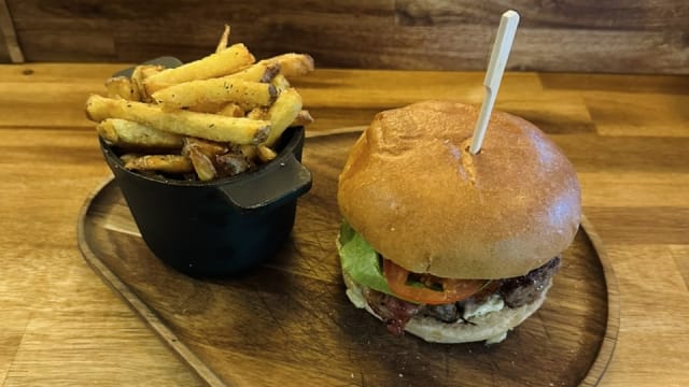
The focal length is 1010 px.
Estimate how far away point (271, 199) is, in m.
0.47
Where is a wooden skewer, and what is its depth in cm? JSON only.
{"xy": [494, 74], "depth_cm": 45.4}
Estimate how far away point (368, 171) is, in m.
0.49
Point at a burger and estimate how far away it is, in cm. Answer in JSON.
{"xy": [453, 221], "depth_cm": 46.9}
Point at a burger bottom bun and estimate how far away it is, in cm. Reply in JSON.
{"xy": [457, 330], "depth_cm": 49.8}
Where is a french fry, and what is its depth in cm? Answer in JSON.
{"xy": [181, 122], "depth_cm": 46.9}
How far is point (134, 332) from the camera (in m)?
0.52
